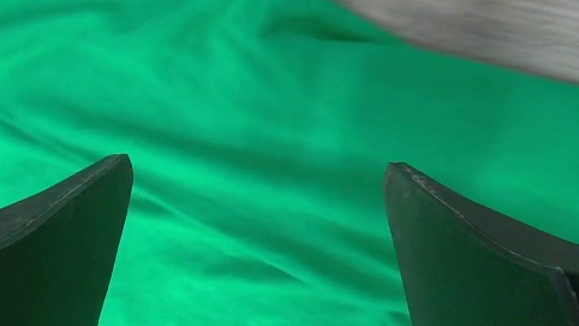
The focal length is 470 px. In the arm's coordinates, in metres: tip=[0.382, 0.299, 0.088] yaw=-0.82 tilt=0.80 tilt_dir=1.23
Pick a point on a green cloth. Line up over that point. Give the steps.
Green cloth: pixel (54, 41)
Going straight down, the gripper lands at: (322, 130)
Gap right in the image ≈ -0.155 m
Gap up in the image ≈ 0.036 m
Image right, in the arm's axes = (cos(yaw), sin(yaw)) = (cos(-0.82), sin(-0.82)) = (0.682, -0.731)
Image up, in the arm's axes = (-sin(yaw), cos(yaw)) = (0.731, 0.682)
Move = gap right · image right + gap up · image up = -0.155 · (0.682, -0.731) + 0.036 · (0.731, 0.682) = (-0.079, 0.138) m
New position = tip + move = (0.382, 0.299) + (-0.079, 0.138) = (0.303, 0.437) m
Length of the move = √((-0.079)² + 0.138²) = 0.159 m
Lined up to begin with (within 0.02 m)? 0.159 ≥ 0.02, so no
